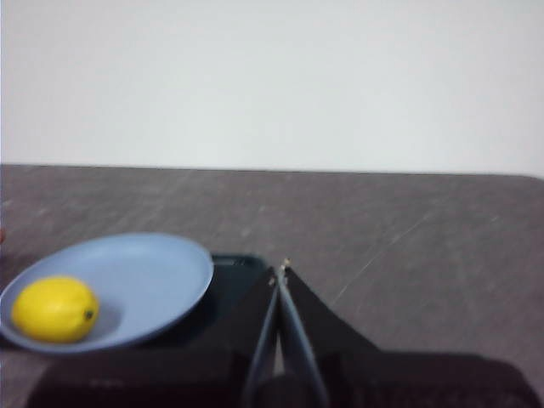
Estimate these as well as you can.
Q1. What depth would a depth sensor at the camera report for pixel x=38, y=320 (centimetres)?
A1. I'd estimate 31.2 cm.

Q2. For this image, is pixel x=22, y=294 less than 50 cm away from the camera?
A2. Yes

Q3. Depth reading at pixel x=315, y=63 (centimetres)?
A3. 72.6 cm.

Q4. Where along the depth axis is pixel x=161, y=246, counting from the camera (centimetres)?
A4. 46.9 cm.

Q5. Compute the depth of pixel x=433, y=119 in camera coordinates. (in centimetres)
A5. That's 75.4 cm.

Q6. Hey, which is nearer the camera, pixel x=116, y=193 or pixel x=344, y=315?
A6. Pixel x=344, y=315 is nearer the lens.

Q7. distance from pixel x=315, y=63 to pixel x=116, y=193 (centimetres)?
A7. My estimate is 43.7 cm.

